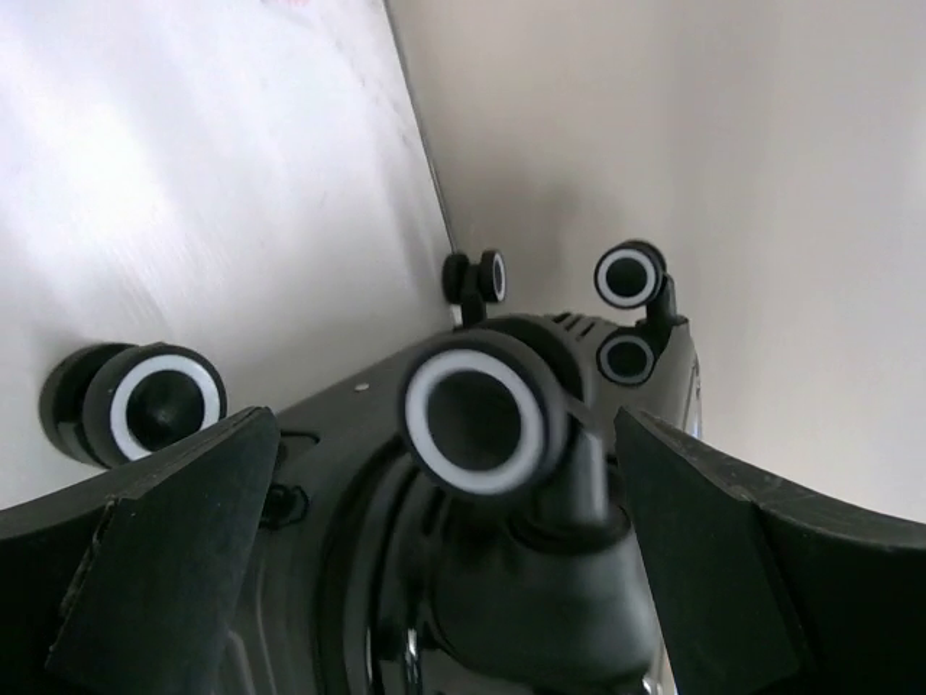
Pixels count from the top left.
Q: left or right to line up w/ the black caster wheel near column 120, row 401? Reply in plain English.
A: From the hand's current position, the black caster wheel near column 120, row 401 is to the left.
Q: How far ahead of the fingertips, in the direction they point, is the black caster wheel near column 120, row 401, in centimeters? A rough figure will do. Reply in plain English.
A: The black caster wheel near column 120, row 401 lies ahead of the gripper tips, along the gripper axis, by 4 cm.
